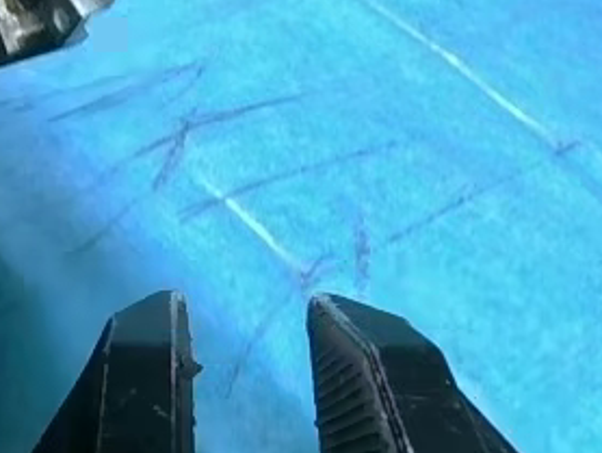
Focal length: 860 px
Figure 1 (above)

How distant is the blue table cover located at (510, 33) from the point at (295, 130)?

7.0 cm.

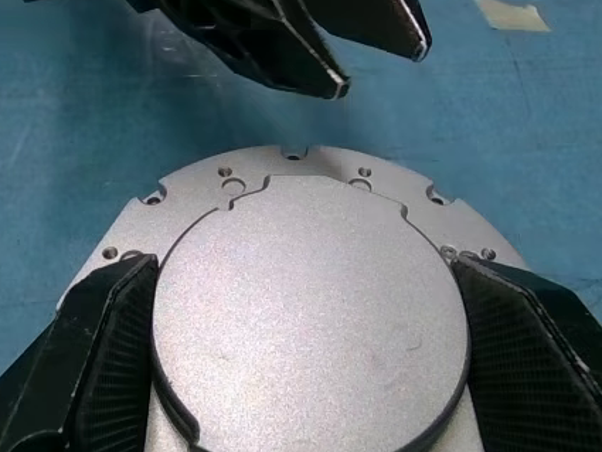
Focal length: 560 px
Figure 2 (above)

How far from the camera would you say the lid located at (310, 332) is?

9.1 cm.

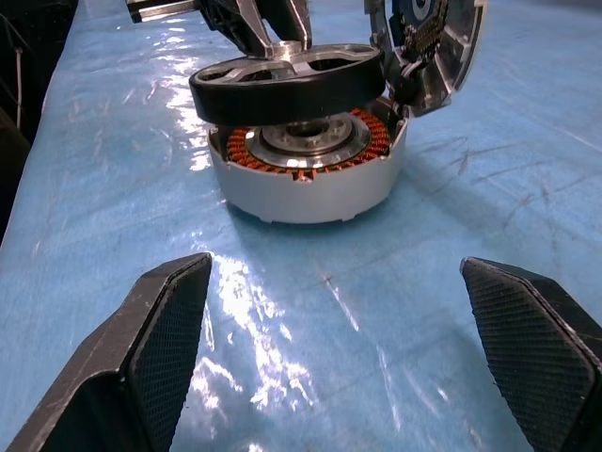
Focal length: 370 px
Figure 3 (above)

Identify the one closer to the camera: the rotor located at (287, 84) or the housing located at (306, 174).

The rotor.

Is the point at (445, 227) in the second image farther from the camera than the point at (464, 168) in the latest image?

No.

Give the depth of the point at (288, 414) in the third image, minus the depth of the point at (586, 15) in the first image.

-11.8 cm.

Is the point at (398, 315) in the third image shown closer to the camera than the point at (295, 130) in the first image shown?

Yes.

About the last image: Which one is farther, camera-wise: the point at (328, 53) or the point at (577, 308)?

The point at (328, 53).

